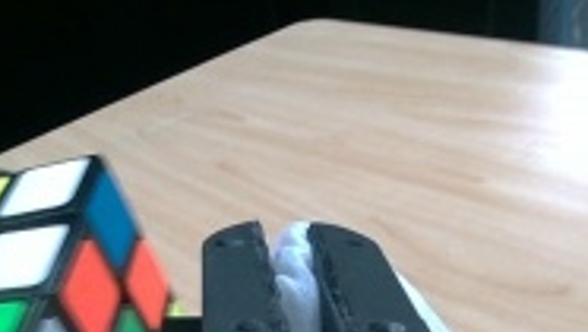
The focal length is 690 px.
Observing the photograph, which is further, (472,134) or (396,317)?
(472,134)

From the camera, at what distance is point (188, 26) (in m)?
1.298

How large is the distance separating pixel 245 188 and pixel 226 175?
0.069 feet

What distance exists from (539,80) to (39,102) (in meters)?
0.825

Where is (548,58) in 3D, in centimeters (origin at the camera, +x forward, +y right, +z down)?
(49.2, 17.0, -7.1)

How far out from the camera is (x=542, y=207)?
1.085ft

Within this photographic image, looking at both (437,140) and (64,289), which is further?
(437,140)

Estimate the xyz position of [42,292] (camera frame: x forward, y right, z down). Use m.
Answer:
(0.101, -0.038, 0.019)

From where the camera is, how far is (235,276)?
0.089 metres

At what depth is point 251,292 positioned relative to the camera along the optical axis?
8.5 cm

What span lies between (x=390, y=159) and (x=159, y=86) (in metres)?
0.237

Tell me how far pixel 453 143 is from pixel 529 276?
127 mm

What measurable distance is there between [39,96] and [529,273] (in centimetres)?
93.8

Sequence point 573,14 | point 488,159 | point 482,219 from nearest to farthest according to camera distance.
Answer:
point 482,219, point 488,159, point 573,14

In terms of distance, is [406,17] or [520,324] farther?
[406,17]

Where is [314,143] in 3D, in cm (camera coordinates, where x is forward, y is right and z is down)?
(42.4, 1.2, -1.3)

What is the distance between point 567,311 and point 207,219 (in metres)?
0.179

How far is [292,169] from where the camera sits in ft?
1.310

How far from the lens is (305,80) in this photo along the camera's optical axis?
52.4 cm

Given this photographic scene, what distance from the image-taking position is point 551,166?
0.363 metres

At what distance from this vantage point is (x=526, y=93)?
0.448m

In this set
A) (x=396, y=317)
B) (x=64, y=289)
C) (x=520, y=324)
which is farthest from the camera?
(x=520, y=324)

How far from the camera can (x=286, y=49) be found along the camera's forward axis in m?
0.596
